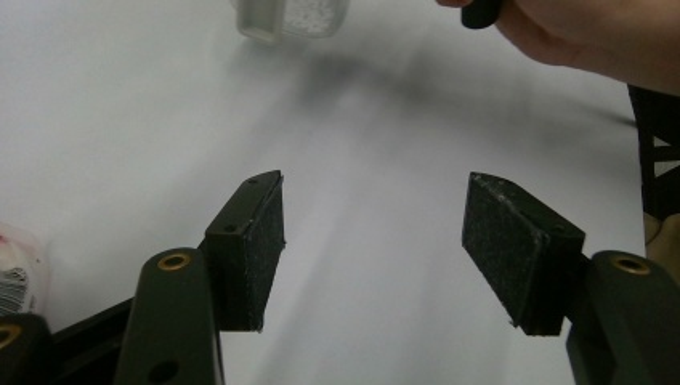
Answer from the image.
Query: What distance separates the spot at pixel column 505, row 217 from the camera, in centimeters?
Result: 8.4
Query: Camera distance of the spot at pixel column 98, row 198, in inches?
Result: 7.0
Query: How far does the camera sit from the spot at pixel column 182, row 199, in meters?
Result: 0.189
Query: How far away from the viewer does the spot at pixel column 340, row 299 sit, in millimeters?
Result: 182
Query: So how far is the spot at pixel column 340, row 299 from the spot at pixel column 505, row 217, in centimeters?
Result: 11.6
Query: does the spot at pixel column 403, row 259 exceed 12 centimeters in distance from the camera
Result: yep
